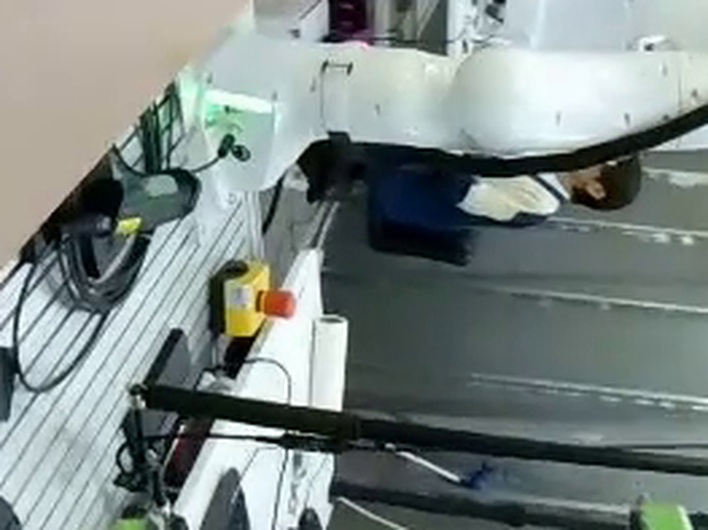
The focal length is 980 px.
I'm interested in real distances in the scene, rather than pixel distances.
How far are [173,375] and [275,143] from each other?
0.289 m

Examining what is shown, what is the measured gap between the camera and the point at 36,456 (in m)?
0.805

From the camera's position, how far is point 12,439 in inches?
30.12

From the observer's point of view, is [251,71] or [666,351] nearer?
[251,71]

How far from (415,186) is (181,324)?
226.4 cm

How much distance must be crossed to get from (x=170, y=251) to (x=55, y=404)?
27.7 cm

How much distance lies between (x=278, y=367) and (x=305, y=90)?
1.314 feet

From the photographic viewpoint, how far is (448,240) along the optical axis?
3481mm

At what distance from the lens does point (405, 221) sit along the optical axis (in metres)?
3.418

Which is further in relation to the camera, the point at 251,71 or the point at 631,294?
the point at 631,294

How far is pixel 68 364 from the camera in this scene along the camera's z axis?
85.3 cm

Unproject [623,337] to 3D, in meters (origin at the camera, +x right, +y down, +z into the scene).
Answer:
(1.129, 0.308, 3.976)

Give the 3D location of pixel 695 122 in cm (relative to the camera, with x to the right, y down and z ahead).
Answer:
(35.0, -14.6, 94.9)

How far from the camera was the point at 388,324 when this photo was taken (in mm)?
4043

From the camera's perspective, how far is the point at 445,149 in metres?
1.072

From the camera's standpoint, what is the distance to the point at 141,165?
969 millimetres

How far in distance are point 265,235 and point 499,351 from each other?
2.690 m

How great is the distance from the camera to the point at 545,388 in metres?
3.820

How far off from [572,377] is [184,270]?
298.5cm

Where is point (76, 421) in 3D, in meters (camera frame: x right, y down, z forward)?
(-0.261, 0.147, 0.882)
